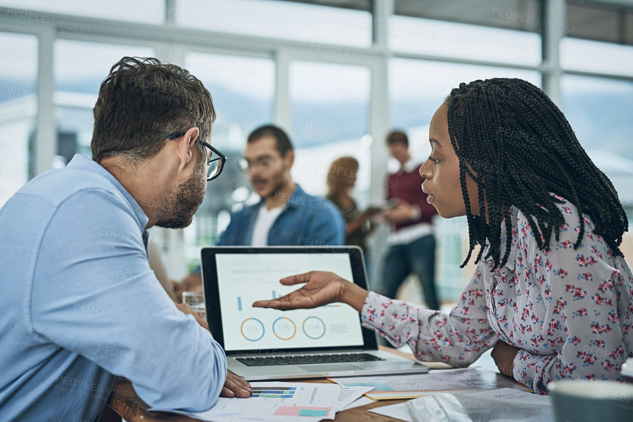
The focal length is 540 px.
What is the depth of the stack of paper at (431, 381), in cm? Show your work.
Edge pixels: (331, 379), (533, 391)
True size ≈ 39.4 cm
Apparent size = sqrt((533 - 331)^2 + (391 - 379)^2) = 202 px
Depth = focal length * true size / apparent size = 540 * 39.4 / 202 = 105.3 cm
